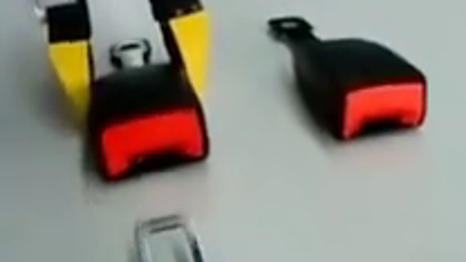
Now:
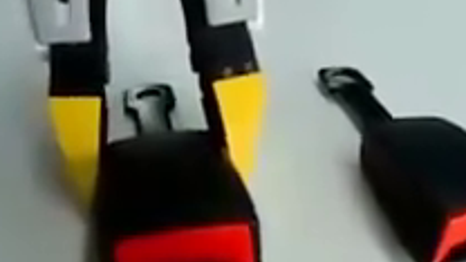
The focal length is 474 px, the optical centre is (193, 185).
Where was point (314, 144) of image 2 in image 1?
[260, 71]
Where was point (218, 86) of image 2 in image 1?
[173, 23]
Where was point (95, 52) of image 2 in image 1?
[80, 11]
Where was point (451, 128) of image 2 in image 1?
[367, 43]
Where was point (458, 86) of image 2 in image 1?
[395, 25]
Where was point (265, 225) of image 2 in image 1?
[210, 116]
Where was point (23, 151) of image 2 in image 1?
[30, 96]
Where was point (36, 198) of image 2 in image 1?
[42, 123]
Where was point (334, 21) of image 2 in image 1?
out of view
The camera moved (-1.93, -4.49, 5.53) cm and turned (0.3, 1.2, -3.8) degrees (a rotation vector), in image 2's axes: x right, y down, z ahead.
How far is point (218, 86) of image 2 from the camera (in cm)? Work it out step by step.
Same point in image 1: (173, 23)
Lens distortion: too large to triangulate
Depth ≈ 17.7 cm
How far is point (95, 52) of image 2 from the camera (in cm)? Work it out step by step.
Same point in image 1: (80, 11)
Lens distortion: too large to triangulate
Depth ≈ 17.3 cm
